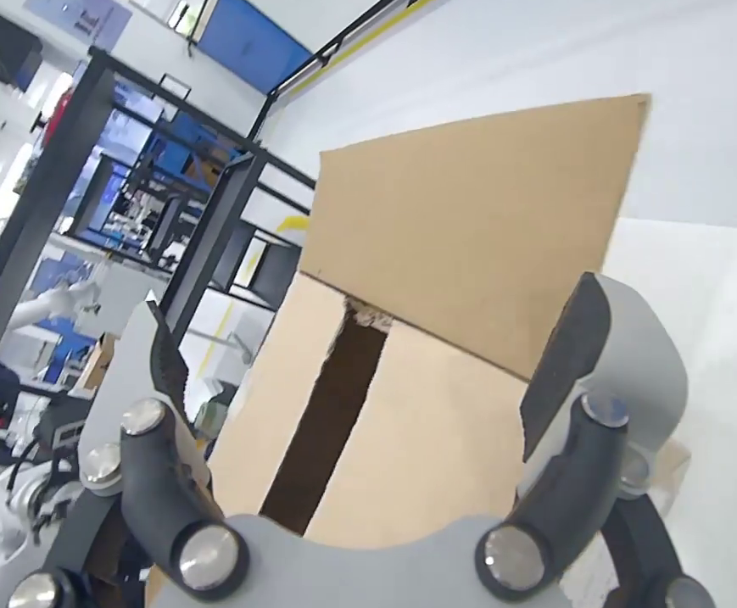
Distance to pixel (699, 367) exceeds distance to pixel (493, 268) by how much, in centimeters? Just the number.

6.3

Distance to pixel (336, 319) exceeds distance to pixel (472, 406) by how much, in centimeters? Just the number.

11.9

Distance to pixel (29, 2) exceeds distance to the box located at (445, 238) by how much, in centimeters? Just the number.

225.9

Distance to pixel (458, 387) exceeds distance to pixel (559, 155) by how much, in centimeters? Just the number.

2.8

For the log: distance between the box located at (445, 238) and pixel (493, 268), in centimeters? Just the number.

3.9

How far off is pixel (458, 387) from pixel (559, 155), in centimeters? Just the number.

11.3

